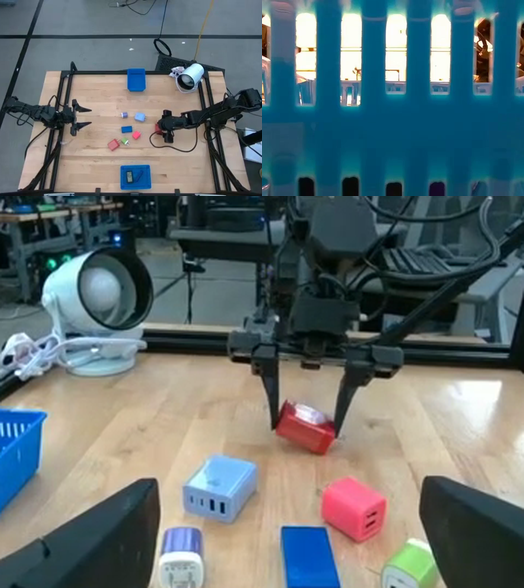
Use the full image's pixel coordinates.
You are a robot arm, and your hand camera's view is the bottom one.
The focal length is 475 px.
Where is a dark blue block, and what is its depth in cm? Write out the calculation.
Location: (309, 563)
Edges: (284, 567), (335, 561)
Span in pixels = sqrt((335 - 284)**2 + (567 - 561)**2) = 51 px
Actual span ~ 3.6 cm
Depth = focal length * actual span / span in pixels = 475 * 3.6 / 51 = 33.5 cm
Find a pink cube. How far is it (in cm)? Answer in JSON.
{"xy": [356, 509], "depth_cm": 36.0}
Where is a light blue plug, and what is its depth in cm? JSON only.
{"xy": [222, 489], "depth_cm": 38.6}
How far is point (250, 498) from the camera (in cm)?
42.1
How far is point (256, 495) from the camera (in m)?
0.426
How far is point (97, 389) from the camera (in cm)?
63.8
